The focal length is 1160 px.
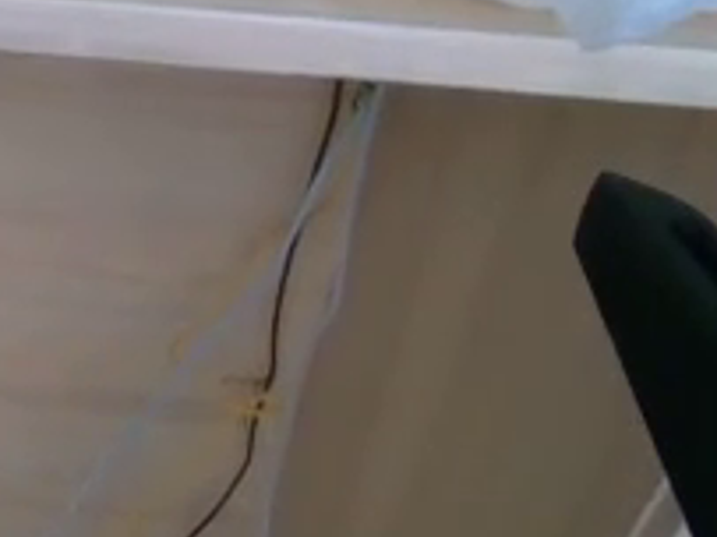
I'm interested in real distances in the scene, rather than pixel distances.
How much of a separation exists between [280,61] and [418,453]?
1.540 ft

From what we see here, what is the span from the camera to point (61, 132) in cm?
84.2

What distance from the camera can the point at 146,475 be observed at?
1.085 m

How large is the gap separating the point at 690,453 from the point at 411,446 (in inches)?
26.25

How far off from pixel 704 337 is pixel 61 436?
982 millimetres

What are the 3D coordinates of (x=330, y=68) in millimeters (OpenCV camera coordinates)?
(-10, -57, 340)

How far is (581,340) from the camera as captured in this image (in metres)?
0.577

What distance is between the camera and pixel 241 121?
862mm

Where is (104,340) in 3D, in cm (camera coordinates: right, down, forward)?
(-22.0, 6.4, 97.6)

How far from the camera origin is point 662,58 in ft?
1.182

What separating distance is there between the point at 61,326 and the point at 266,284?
17.8 cm

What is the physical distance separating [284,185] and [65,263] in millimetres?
189

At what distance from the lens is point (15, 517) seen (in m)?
1.101

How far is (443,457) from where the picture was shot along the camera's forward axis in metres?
0.729

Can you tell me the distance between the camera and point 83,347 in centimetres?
97.8

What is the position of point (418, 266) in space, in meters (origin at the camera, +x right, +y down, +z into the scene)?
(0.033, -0.001, 0.779)

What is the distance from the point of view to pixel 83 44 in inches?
12.64
